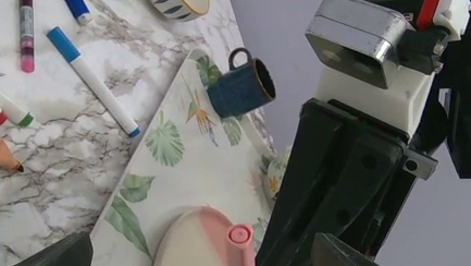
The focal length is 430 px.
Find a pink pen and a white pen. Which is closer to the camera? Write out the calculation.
Pink pen: pixel (239, 240), depth ≈ 17.5 cm
White pen: pixel (62, 44), depth ≈ 37.9 cm
Comparison: 17.5 < 37.9
Closer: pink pen
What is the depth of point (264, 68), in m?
0.61
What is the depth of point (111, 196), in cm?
35.9
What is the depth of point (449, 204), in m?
0.71
